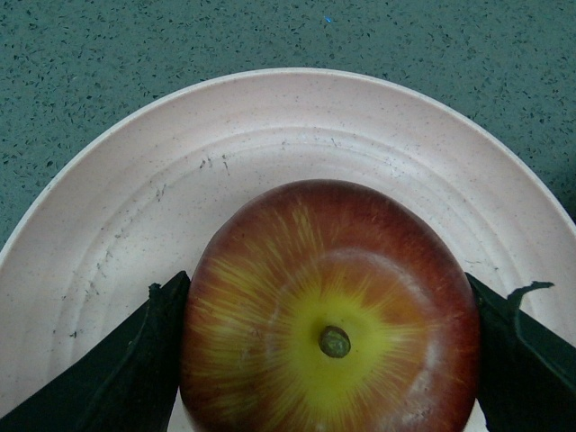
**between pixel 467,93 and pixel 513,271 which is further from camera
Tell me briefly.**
Pixel 467,93, by depth.

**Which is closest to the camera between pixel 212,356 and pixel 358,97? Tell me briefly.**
Pixel 212,356 is in front.

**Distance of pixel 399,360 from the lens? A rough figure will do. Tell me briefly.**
Somewhere near 7 cm.

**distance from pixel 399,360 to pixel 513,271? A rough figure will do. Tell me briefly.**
My estimate is 10 cm.

